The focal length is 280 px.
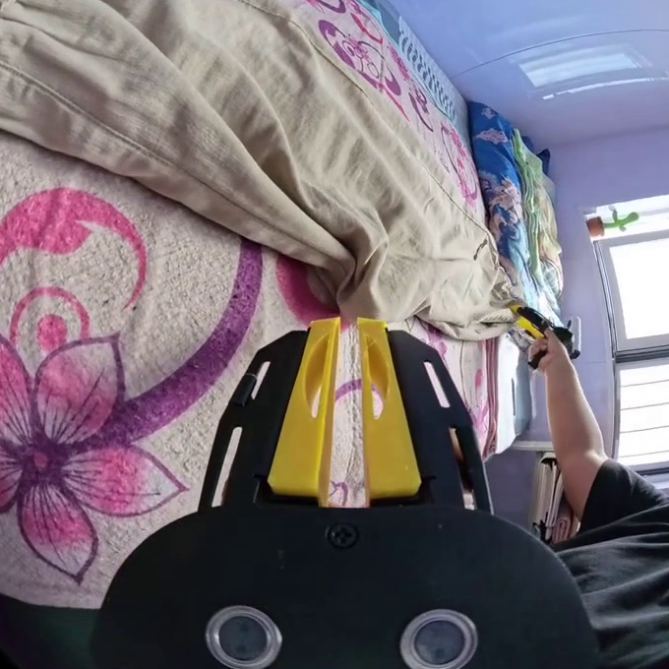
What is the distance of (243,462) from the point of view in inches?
2.70

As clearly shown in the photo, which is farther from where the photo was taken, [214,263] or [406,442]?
[214,263]

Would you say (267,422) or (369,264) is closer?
(267,422)

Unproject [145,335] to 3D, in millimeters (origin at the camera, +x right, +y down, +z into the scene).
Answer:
(-107, 2, 137)

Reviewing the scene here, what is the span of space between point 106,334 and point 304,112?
247 mm

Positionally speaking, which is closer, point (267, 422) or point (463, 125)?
point (267, 422)

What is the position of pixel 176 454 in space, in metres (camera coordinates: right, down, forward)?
(-0.093, 0.070, 0.139)

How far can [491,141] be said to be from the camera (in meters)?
0.957

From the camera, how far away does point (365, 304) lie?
0.237 m

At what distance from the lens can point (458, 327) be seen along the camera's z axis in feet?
1.644

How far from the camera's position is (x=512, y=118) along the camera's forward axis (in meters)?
1.128

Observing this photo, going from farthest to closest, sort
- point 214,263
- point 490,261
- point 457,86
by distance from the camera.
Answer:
point 457,86 > point 490,261 > point 214,263

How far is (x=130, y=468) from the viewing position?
117 mm

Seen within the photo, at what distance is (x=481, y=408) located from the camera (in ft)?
2.037

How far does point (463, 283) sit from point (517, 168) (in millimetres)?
966

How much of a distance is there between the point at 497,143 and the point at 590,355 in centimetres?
117.8

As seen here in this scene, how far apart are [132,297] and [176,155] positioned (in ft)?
0.267

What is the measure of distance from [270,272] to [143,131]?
0.134 m

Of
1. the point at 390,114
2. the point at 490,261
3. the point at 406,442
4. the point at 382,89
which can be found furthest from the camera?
the point at 490,261

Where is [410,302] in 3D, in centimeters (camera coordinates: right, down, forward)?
(8.8, -3.7, 31.0)

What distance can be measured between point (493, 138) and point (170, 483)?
1541 millimetres

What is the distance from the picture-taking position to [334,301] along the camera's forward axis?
25.9 cm

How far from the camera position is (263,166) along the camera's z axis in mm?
170
